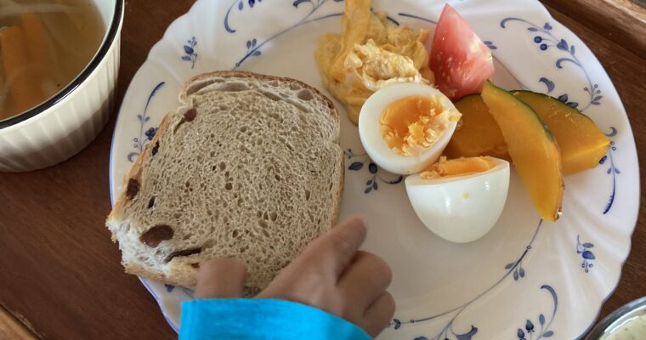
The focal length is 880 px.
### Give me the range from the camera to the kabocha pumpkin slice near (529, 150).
The camera is 39.6 cm from the kabocha pumpkin slice near (529, 150).

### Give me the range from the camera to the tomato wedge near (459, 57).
The camera is 41.7 cm from the tomato wedge near (459, 57).

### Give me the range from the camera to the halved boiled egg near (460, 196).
The camera is 38.5 cm from the halved boiled egg near (460, 196).

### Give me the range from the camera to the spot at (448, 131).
The camera is 39.7 cm from the spot at (448, 131).

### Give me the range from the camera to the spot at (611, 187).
The camera is 40.5 cm from the spot at (611, 187).

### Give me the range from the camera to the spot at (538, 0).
The camera is 44.4 cm from the spot at (538, 0).

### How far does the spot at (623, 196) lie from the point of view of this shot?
Close to 40.2 cm.

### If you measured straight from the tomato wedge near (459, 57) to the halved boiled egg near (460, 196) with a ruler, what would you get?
About 7.3 cm, straight-line.

